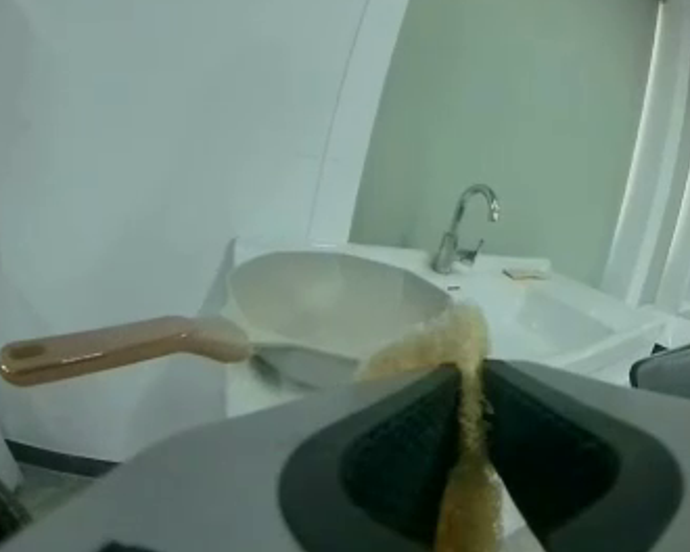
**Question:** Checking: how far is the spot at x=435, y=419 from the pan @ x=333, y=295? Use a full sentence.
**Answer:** The segment joining the spot at x=435, y=419 and the pan @ x=333, y=295 has a length of 48.2 centimetres.

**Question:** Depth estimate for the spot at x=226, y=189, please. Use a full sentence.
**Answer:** Along the camera's viewing axis, the spot at x=226, y=189 is 66.6 centimetres out.

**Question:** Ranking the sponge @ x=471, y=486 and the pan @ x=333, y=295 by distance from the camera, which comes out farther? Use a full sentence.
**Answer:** Looking at the sponge @ x=471, y=486 and the pan @ x=333, y=295, the one further back is the pan.

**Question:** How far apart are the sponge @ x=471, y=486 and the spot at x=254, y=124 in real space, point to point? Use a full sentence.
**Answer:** The estimated distance from the spot at x=254, y=124 to the sponge @ x=471, y=486 is 68.8 centimetres.

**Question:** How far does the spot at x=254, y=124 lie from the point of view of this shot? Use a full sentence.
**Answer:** The camera sees the spot at x=254, y=124 at a depth of 63.0 centimetres.

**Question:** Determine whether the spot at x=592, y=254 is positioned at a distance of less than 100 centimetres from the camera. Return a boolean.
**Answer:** false

